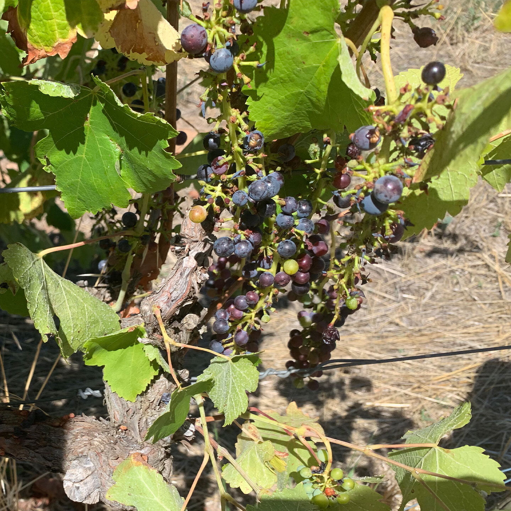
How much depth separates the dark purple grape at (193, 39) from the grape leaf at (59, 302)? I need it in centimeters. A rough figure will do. 8 centimeters
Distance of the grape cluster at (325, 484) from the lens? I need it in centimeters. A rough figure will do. 42 centimeters
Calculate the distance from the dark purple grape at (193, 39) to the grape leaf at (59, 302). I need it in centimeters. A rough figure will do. 17 centimeters
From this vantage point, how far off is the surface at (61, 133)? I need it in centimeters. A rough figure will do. 41 centimeters
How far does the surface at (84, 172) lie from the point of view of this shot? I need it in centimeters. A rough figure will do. 42 centimeters
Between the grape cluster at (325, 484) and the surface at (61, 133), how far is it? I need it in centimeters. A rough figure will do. 24 centimeters
